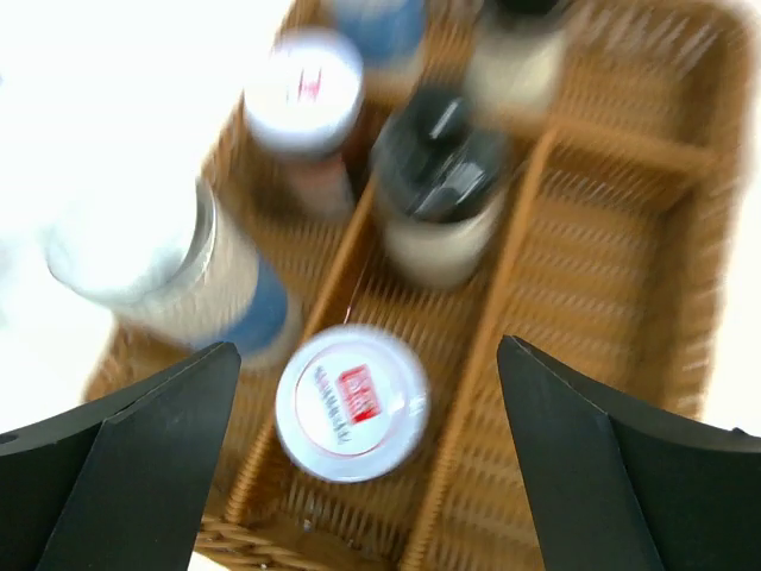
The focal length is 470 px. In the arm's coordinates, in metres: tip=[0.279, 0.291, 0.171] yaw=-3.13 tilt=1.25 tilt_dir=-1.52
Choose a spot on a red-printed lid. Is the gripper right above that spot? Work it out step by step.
Red-printed lid: pixel (352, 391)
Where the gripper would land: (383, 376)
Error right in the picture ≈ -0.013 m
Error up in the picture ≈ -0.006 m
Picture right, in the arm's axes = (cos(yaw), sin(yaw)) = (cos(-3.13), sin(-3.13)) = (-1.000, -0.012)
Picture up, in the arm's axes = (-sin(yaw), cos(yaw)) = (0.012, -1.000)
Move = error right · picture right + error up · picture up = -0.013 · (-1.000, -0.012) + (-0.006) · (0.012, -1.000) = (0.013, 0.006) m
New position = tip + move = (0.279, 0.291) + (0.013, 0.006) = (0.292, 0.297) m
Length of the move = √(0.013² + 0.006²) = 0.014 m
Lined up (within 0.02 m)? 0.014 < 0.02, so yes
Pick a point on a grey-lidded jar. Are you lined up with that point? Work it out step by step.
Grey-lidded jar: pixel (440, 165)
Where the gripper would land: (383, 376)
Error right in the picture ≈ 0.028 m
Error up in the picture ≈ 0.082 m
Picture right, in the arm's axes = (cos(yaw), sin(yaw)) = (cos(-3.13), sin(-3.13)) = (-1.000, -0.012)
Picture up, in the arm's axes = (-sin(yaw), cos(yaw)) = (0.012, -1.000)
Move = error right · picture right + error up · picture up = 0.028 · (-1.000, -0.012) + 0.082 · (0.012, -1.000) = (-0.027, -0.082) m
New position = tip + move = (0.279, 0.291) + (-0.027, -0.082) = (0.252, 0.209) m
Length of the move = √((-0.027)² + (-0.082)²) = 0.086 m
Lined up (within 0.02 m)? 0.086 ≥ 0.02, so no
